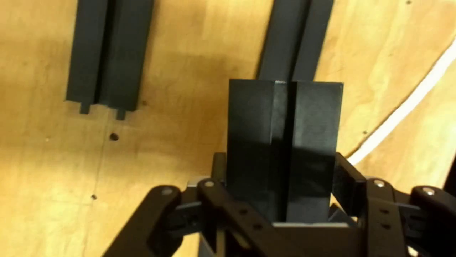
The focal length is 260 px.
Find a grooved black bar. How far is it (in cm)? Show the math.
Location: (319, 95)
Endpoints: (292, 150), (335, 154)
Apparent span = √((335 − 292)² + (154 − 150)²) = 43 px
Real span ≈ 2.4 cm
Distance = focal length × real span ÷ apparent span = 260 × 2.4 ÷ 43 = 14.5 cm
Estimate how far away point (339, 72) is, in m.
0.313
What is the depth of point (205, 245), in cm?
32.2
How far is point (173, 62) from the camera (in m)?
0.277
